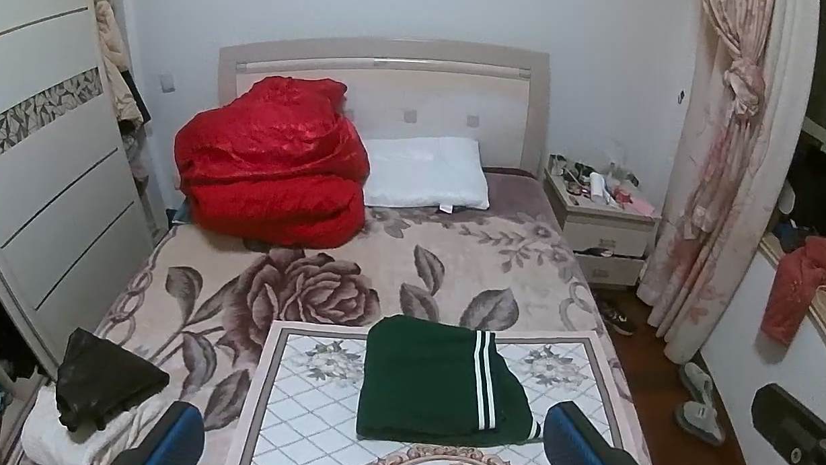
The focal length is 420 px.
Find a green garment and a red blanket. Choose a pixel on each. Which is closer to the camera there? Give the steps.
Green garment: at (437, 384), depth ≈ 87.1 cm
Red blanket: at (273, 165), depth ≈ 116.5 cm
Compare the depths: 87.1 < 116.5
Closer: green garment
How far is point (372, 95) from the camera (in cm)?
157.3
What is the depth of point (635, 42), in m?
1.362
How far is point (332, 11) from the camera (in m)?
1.475
